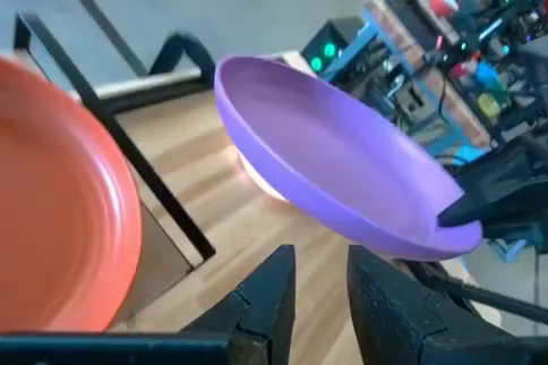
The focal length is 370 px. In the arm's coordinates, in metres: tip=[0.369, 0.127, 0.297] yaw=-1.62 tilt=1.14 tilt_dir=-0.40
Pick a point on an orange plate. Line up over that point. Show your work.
Orange plate: pixel (34, 218)
Where the gripper would land: below the image
Error right in the image ≈ -0.083 m
Error up in the image ≈ 0.065 m
Image right, in the arm's axes = (cos(yaw), sin(yaw)) = (cos(-1.62), sin(-1.62)) = (-0.049, -0.999)
Image up, in the arm's axes = (-sin(yaw), cos(yaw)) = (0.999, -0.049)
Move = error right × image right + error up × image up = -0.083 × (-0.049, -0.999) + 0.065 × (0.999, -0.049) = (0.069, 0.080) m
Target = tip + move = (0.369, 0.127) + (0.069, 0.080) = (0.438, 0.207) m
Distance to move = √(0.069² + 0.080²) = 0.106 m
Lined up to begin with (within 0.02 m)? 0.106 ≥ 0.02, so no
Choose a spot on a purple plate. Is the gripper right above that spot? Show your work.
Purple plate: pixel (336, 159)
Where the gripper would land: below the image
Error right in the image ≈ 0.073 m
Error up in the image ≈ 0.136 m
Image right, in the arm's axes = (cos(yaw), sin(yaw)) = (cos(-1.62), sin(-1.62)) = (-0.049, -0.999)
Image up, in the arm's axes = (-sin(yaw), cos(yaw)) = (0.999, -0.049)
Move = error right × image right + error up × image up = 0.073 × (-0.049, -0.999) + 0.136 × (0.999, -0.049) = (0.132, -0.080) m
Target = tip + move = (0.369, 0.127) + (0.132, -0.080) = (0.501, 0.047) m
Distance to move = √(0.132² + (-0.080)²) = 0.154 m
Lined up (within 0.02 m)? 0.154 ≥ 0.02, so no
